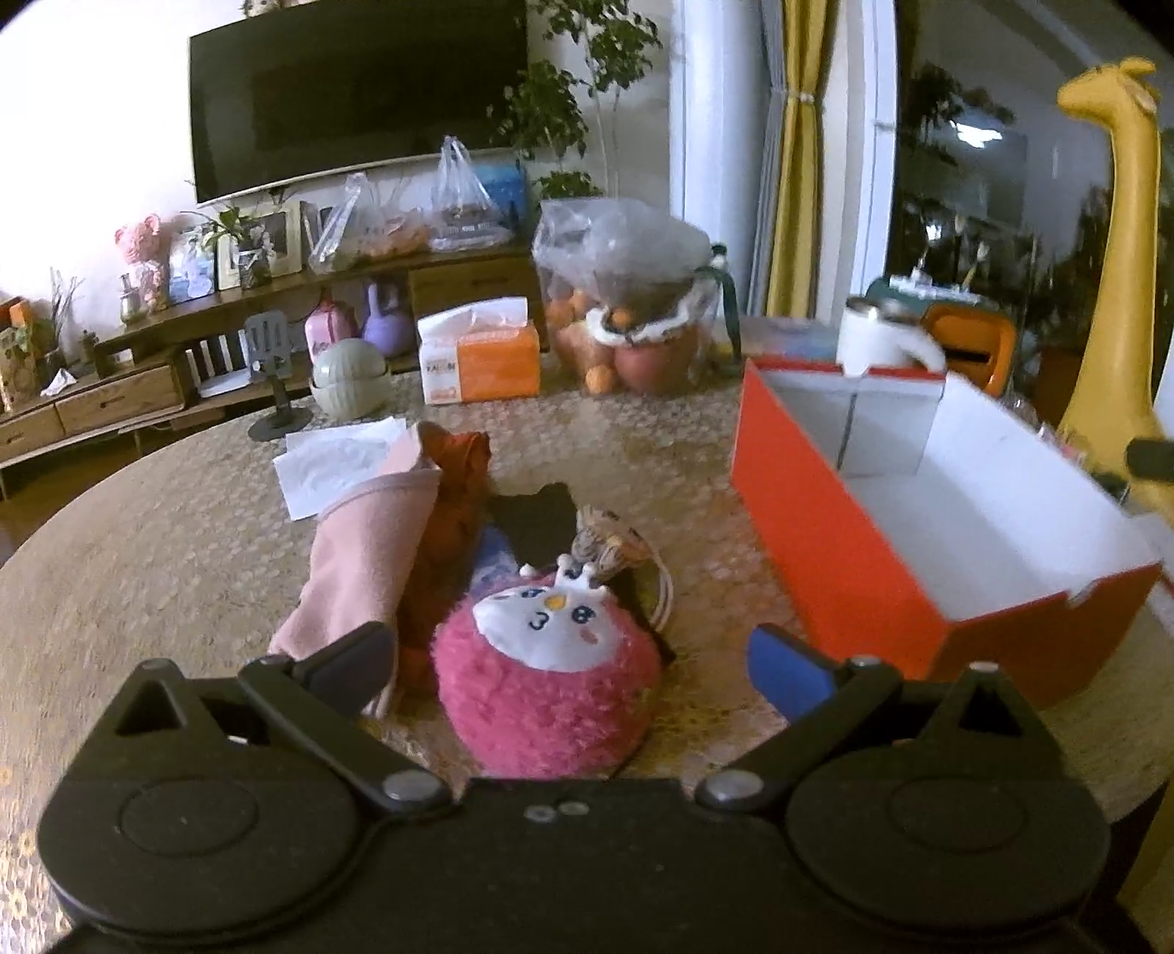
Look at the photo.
If the image were cropped to keep only x >= width / 2, would the pink cloth located at column 368, row 534 be cut out?
=> yes
Moving sideways, through which edge could the orange box located at column 927, row 534 leave the frame only after the longer trip: left or right?
=> left
Which border of the image, right or left, is farther from the pink cloth located at column 368, row 534?
=> right
Which half of the photo, right or left, would you crop off to get rid of the part of the orange box located at column 927, row 534?
=> right
